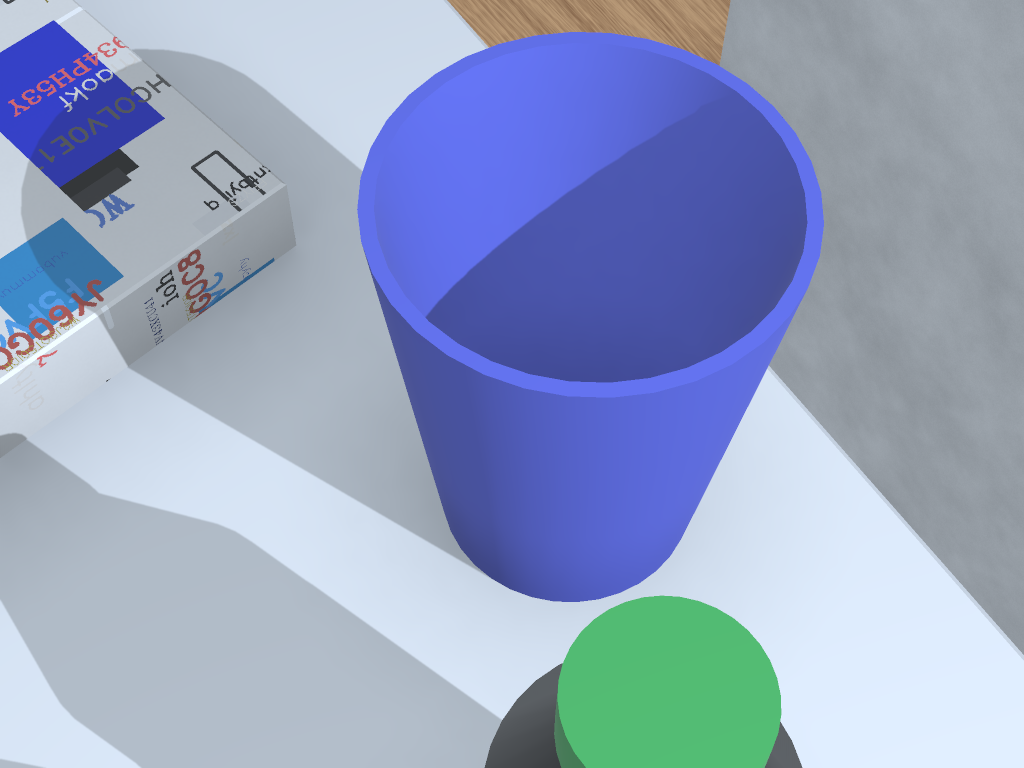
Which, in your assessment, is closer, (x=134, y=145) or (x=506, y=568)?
(x=506, y=568)

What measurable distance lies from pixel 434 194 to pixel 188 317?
0.348 feet

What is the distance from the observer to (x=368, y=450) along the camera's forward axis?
0.392 meters

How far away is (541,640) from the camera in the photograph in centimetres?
36.6

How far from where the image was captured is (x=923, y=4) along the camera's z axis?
2.712ft

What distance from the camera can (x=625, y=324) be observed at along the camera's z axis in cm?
37.7

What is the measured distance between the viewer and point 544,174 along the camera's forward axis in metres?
0.344

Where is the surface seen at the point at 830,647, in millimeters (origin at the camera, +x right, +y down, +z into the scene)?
(71, 59, 366)

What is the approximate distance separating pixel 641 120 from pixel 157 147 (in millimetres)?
139

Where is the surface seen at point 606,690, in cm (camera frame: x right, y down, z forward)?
(1.3, 4.1, 22.0)

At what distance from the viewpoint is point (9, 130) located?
41.1 centimetres

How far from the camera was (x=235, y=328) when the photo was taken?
1.348 ft

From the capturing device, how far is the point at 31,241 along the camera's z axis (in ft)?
1.287

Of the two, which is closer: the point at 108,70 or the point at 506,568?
the point at 506,568

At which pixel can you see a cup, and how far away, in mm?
[584,276], 369 mm

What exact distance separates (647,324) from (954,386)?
0.639 m

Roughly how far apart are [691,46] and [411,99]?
137.4 cm
